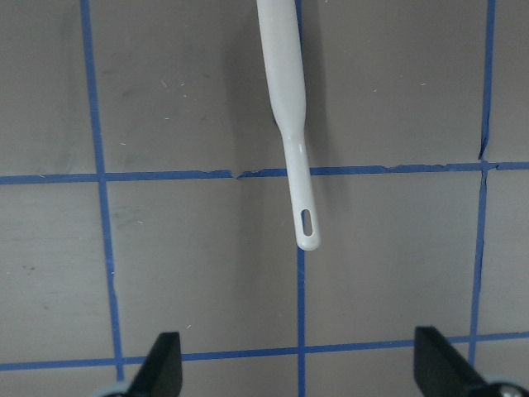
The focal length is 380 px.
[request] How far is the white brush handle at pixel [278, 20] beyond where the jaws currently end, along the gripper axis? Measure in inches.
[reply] Around 9.8 inches.
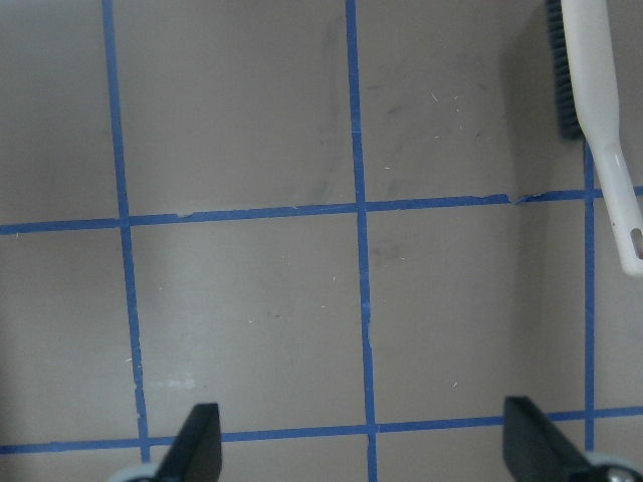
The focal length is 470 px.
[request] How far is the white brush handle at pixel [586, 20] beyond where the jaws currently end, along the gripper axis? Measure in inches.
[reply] Around 11.1 inches.
